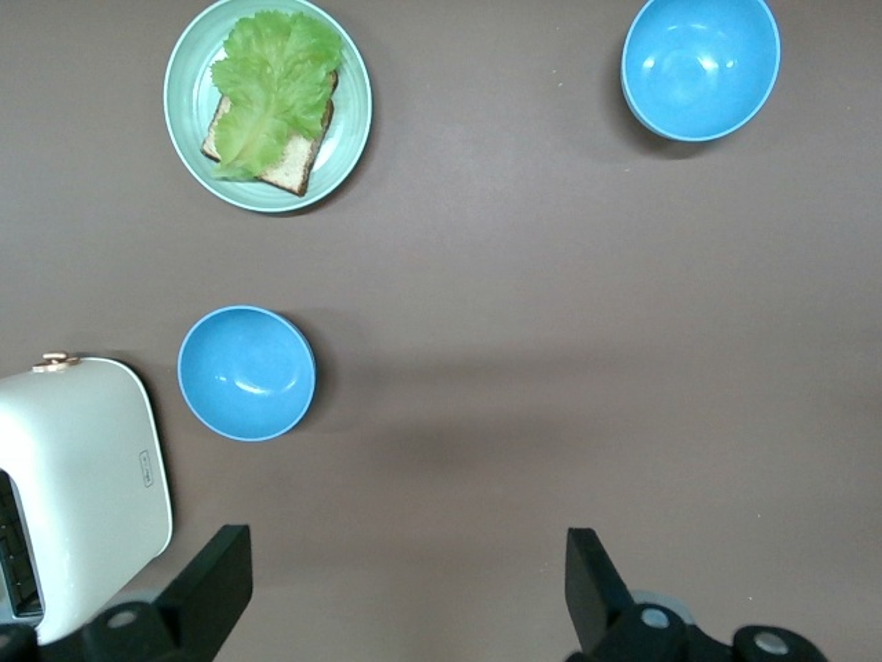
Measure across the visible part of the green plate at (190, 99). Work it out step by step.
Actual size ≈ 19.8 cm
Edge pixels: (164, 106), (371, 106)
Size in the image = 371 − 164 = 207 px
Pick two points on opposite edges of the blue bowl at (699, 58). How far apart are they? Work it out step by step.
Actual size ≈ 13.0 cm
Edge pixels: (622, 71), (777, 71)
Size in the image = 777 − 622 = 155 px
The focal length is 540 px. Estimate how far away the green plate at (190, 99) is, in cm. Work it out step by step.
Distance = focal length × actual size ÷ size in the image = 540 × 19.8 ÷ 207 = 51.7 cm
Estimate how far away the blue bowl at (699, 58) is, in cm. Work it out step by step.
Distance = focal length × actual size ÷ size in the image = 540 × 13.0 ÷ 155 = 45.3 cm
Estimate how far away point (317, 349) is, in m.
0.562
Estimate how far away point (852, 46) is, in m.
0.493
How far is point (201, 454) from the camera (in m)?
0.588
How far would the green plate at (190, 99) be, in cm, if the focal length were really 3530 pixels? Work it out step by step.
Distance = focal length × actual size ÷ size in the image = 3530 × 19.8 ÷ 207 = 337.7 cm
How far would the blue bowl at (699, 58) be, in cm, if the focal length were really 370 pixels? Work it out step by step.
Distance = focal length × actual size ÷ size in the image = 370 × 13.0 ÷ 155 = 31.0 cm
